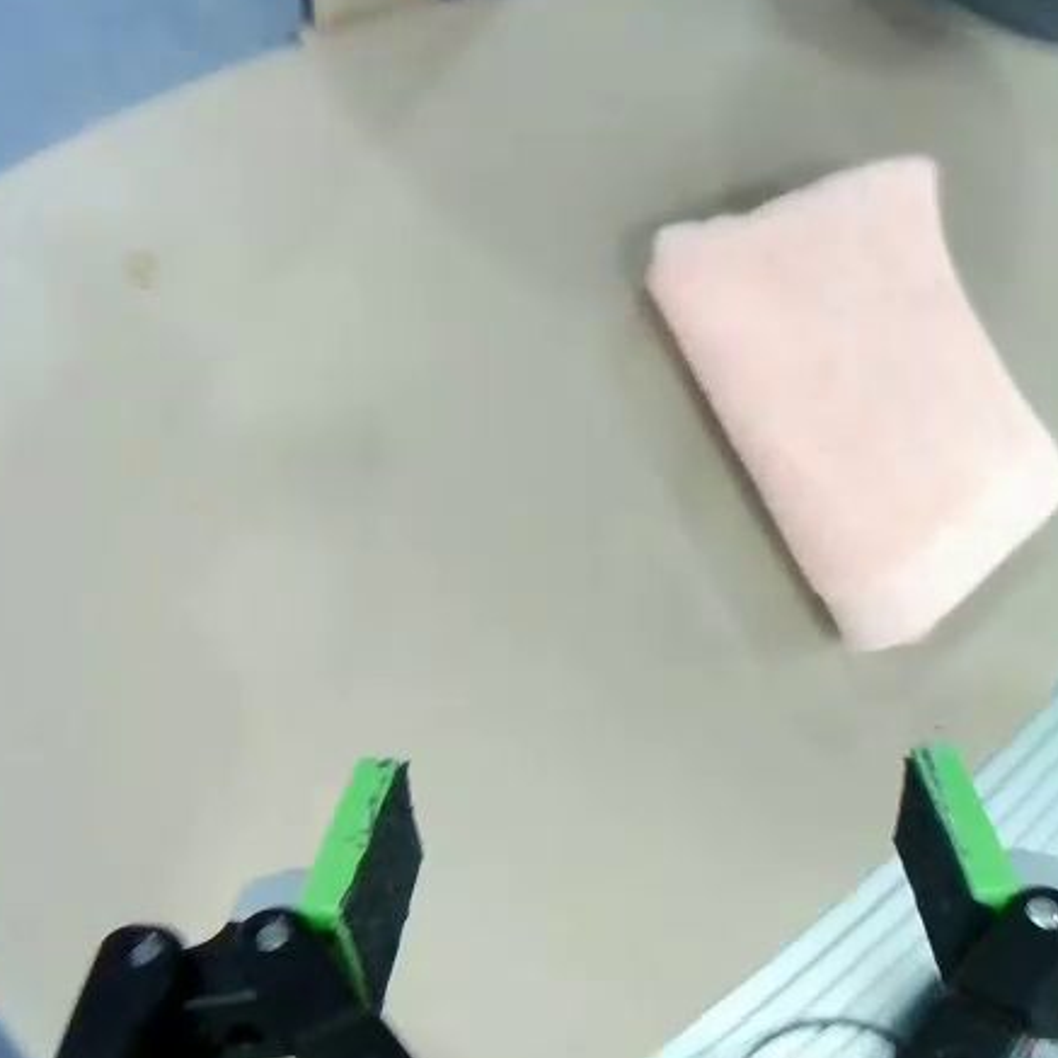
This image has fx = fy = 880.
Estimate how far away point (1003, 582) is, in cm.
56.6
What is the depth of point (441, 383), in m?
0.437
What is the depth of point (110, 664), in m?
0.351
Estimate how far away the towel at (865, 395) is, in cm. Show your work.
Actual span: about 24.6 cm
Endpoints: (778, 200), (960, 604)
Apparent span = sqrt((960 - 778)^2 + (604 - 200)^2) = 443 px
Depth = focal length * actual span / apparent span = 880 * 24.6 / 443 = 48.9 cm
